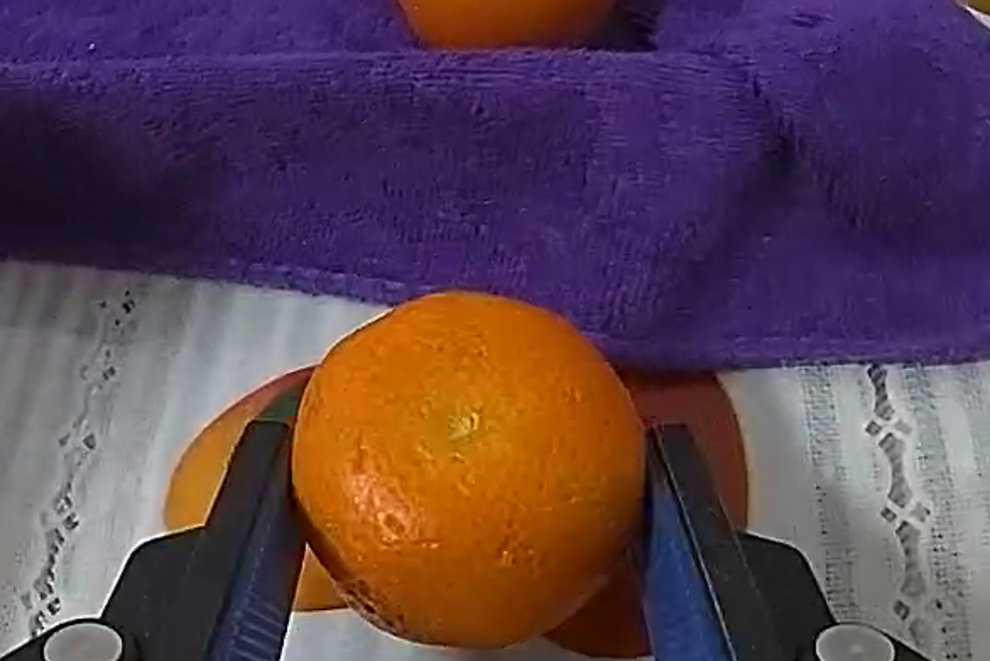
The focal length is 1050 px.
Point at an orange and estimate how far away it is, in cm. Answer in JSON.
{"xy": [470, 452], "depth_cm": 10.1}
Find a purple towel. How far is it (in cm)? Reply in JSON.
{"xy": [781, 207], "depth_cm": 14.3}
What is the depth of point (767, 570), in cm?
8.9
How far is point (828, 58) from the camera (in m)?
0.138
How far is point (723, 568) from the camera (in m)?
0.087
